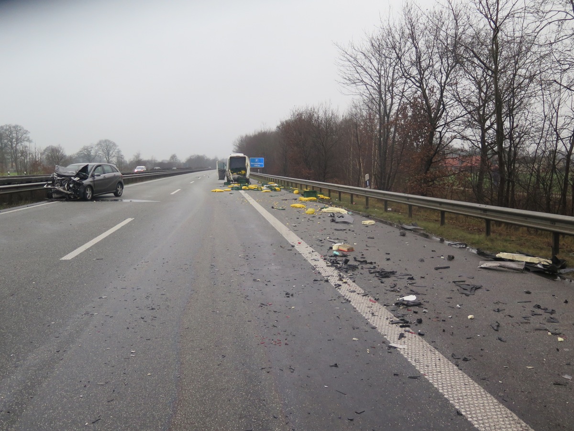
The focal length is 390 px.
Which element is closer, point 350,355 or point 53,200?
point 350,355

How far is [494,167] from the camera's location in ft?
57.0

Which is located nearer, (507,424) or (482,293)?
(507,424)

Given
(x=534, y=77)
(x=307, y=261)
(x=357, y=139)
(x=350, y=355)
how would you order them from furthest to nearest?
1. (x=357, y=139)
2. (x=534, y=77)
3. (x=307, y=261)
4. (x=350, y=355)

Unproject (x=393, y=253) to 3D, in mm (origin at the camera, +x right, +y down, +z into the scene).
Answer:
(1993, 700, 7293)

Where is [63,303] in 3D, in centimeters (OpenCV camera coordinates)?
(-262, 103, 459)

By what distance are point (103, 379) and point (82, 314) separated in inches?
61.0

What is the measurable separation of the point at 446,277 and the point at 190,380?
4.08 m

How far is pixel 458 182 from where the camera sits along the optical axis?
1950cm

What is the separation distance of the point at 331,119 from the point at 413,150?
28.7 meters

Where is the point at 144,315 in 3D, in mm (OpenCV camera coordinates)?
(-1545, 1083, 4246)

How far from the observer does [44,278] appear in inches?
219

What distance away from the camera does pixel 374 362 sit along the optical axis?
3.23 meters

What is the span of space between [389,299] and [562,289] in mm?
2392

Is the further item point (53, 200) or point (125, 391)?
point (53, 200)

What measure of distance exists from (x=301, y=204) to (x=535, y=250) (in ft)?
29.6

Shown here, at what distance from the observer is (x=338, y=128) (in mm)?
51125

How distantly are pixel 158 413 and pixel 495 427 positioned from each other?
84.1 inches

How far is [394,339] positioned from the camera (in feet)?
12.0

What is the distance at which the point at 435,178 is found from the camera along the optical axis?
20625mm

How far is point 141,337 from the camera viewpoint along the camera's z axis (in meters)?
3.70

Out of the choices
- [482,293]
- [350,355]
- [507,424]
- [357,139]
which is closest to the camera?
[507,424]

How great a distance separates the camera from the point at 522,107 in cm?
1588
